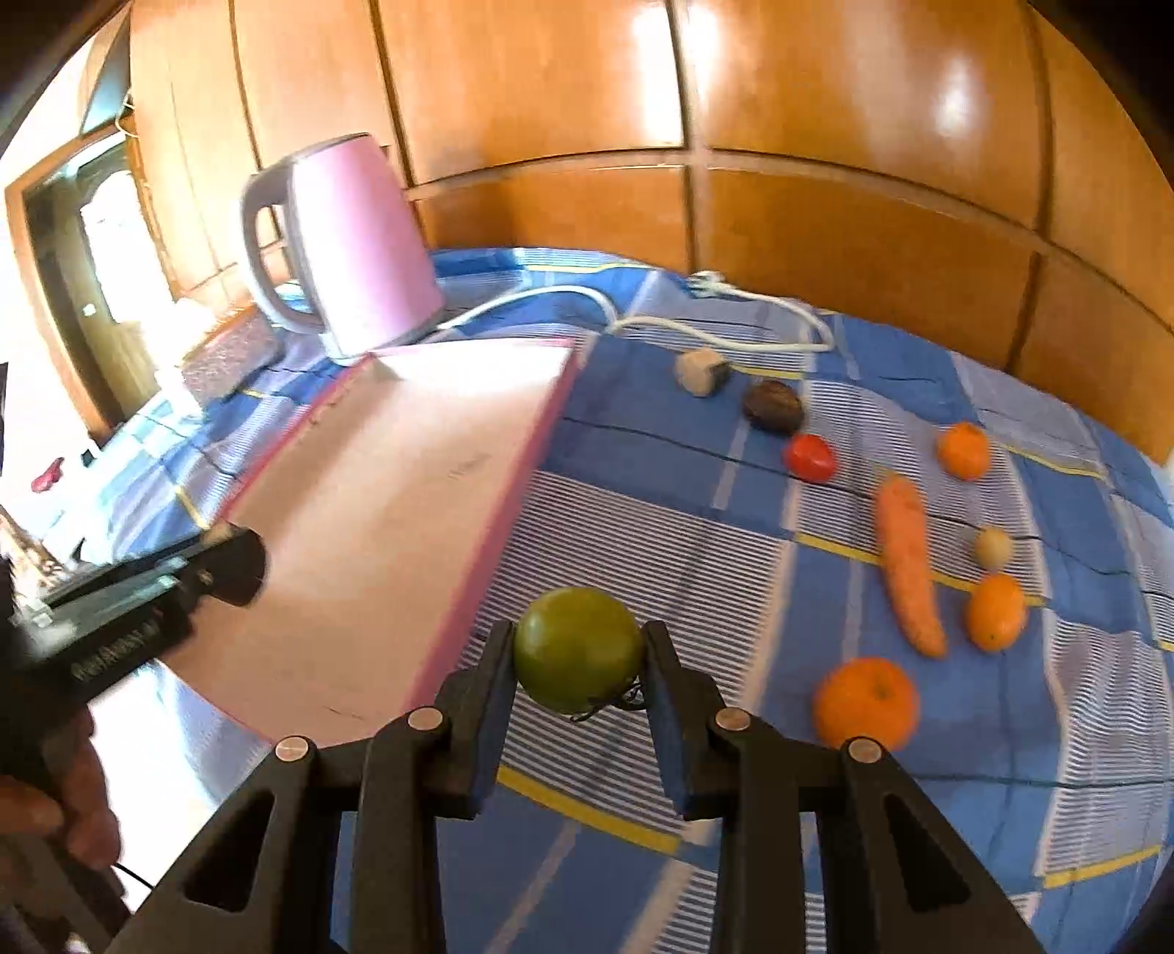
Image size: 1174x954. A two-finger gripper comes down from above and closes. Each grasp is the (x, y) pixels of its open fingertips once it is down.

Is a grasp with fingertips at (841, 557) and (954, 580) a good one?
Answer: Yes

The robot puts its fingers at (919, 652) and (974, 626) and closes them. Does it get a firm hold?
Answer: No

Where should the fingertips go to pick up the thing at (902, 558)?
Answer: [[864, 566], [938, 570]]

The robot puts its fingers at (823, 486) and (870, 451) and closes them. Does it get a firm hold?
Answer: No

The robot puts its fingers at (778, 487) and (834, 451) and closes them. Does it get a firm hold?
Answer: Yes

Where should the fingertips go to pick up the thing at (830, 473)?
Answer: [[763, 445], [856, 487]]

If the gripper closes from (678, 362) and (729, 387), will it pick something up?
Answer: Yes

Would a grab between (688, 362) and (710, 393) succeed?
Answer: Yes

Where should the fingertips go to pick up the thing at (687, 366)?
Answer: [[671, 367], [726, 389]]

